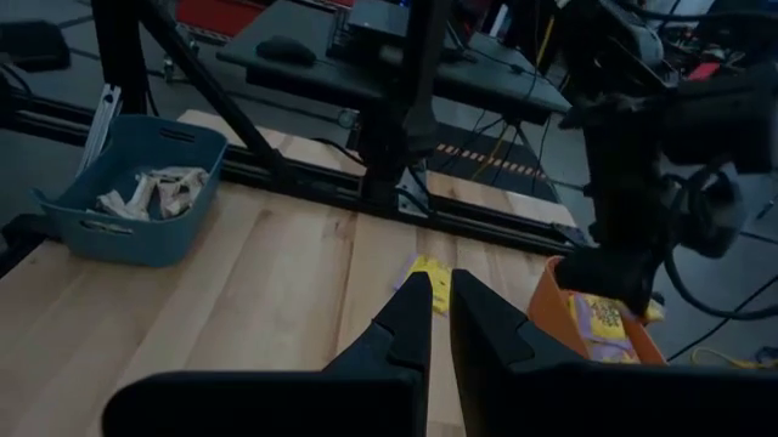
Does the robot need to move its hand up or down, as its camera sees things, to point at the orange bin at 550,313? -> down
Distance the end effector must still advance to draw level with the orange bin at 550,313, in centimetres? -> 32.1
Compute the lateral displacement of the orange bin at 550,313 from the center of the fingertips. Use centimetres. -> right by 18.5
